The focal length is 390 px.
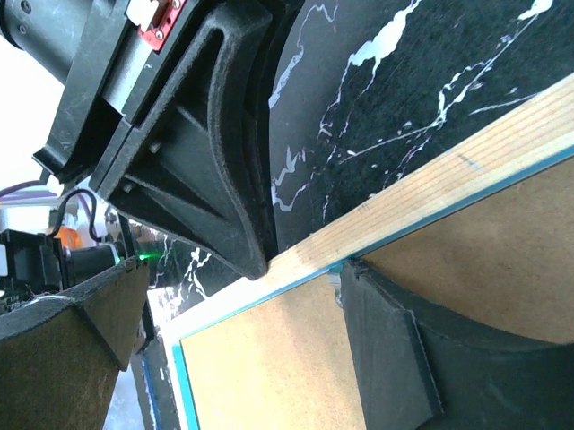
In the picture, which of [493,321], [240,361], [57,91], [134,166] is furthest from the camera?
[57,91]

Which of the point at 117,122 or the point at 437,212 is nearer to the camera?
the point at 437,212

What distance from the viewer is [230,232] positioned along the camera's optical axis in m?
0.167

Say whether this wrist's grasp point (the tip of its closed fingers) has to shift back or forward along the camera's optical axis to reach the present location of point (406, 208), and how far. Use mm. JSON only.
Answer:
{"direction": "back", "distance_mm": 19}

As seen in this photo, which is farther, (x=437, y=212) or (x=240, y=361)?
(x=240, y=361)

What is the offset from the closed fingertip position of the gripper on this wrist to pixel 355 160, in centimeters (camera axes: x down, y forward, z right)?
(-4.1, 1.5, 4.6)

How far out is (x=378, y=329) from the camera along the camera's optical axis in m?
0.104

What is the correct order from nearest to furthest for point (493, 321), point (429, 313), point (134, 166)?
point (429, 313) < point (493, 321) < point (134, 166)

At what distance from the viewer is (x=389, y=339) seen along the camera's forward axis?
9.6 cm

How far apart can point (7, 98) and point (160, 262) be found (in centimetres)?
39.5

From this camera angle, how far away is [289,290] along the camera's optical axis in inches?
7.51

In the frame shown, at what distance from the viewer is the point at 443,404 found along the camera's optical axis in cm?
6.9

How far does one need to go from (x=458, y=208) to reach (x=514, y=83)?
38 mm

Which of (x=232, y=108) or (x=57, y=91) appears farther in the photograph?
(x=57, y=91)

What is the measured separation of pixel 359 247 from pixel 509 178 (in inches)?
2.17

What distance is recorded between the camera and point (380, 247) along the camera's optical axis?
14.2cm

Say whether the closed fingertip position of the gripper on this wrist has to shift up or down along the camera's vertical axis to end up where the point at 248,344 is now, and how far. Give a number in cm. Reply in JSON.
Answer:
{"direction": "down", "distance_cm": 5.6}

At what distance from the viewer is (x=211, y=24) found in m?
0.098

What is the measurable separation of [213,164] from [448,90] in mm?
84

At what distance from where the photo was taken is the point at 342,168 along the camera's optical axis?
0.169 metres

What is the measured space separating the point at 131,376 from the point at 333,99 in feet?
1.508

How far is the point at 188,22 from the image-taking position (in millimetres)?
95

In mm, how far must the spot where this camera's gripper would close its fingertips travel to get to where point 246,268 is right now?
32

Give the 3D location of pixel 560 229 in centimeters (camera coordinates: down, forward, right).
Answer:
(0.4, 10.1, 6.8)

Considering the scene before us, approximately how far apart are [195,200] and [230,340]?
0.382 ft

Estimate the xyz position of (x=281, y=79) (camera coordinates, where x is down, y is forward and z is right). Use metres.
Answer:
(-0.069, 0.199, -0.003)

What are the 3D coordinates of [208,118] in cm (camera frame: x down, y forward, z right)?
(-2.9, 11.7, -2.4)
